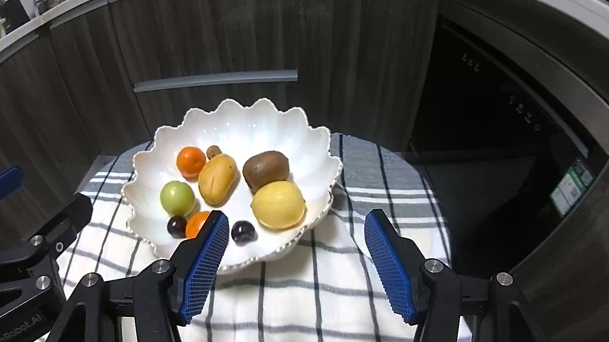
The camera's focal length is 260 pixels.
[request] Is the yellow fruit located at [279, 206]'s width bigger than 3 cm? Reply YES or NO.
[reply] YES
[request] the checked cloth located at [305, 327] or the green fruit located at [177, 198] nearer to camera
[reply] The checked cloth sits closer.
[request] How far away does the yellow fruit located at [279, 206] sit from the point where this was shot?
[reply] The camera is 28.0 cm from the yellow fruit located at [279, 206].
